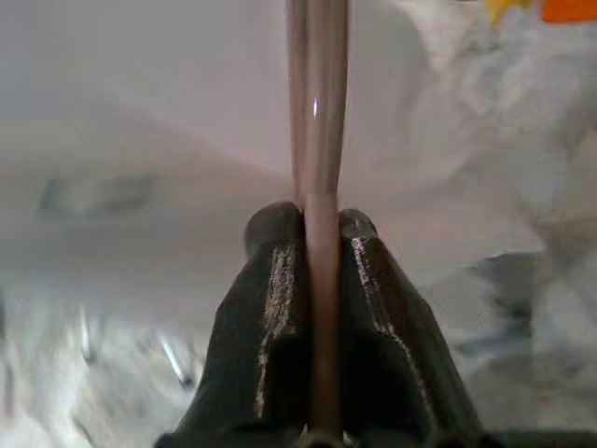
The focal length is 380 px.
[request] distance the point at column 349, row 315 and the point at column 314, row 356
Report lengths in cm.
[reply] Roughly 0.9 cm
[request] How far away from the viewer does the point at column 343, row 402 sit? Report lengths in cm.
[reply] Roughly 6.4 cm
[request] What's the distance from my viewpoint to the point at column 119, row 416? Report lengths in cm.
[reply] Roughly 103.0 cm
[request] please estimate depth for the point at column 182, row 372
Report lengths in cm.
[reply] Roughly 90.9 cm
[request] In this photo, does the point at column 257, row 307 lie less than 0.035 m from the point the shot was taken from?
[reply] No
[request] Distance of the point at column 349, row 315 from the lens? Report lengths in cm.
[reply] Roughly 6.3 cm
